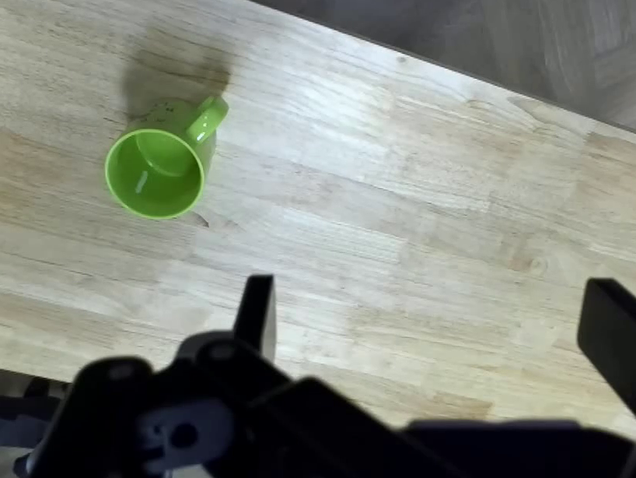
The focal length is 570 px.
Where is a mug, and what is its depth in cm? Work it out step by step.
Location: (156, 166)
Opposite edges: (141, 216), (177, 100)
Size in pixels = sqrt((177 - 141)^2 + (216 - 100)^2) = 121 px
Physical size: about 11.9 cm
Depth = focal length * physical size / size in pixels = 570 * 11.9 / 121 = 56.1 cm
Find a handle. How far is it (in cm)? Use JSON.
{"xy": [212, 110], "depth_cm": 49.9}
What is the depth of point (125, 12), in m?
0.521
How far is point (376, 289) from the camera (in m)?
0.681
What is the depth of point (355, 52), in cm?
54.6
